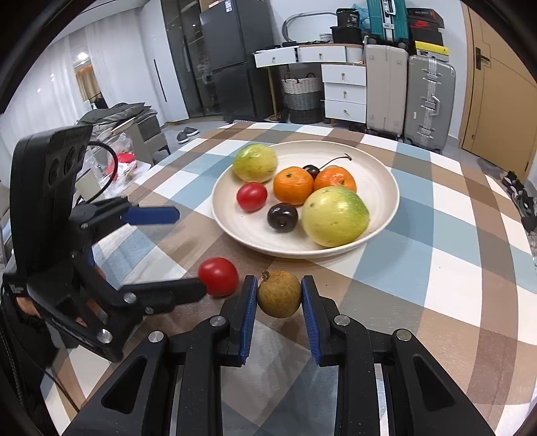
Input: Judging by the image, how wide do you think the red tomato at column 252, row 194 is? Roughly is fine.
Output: 0.03 metres
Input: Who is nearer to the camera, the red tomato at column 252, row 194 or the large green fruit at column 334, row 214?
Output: The large green fruit
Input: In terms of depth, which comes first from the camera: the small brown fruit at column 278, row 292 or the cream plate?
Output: The small brown fruit
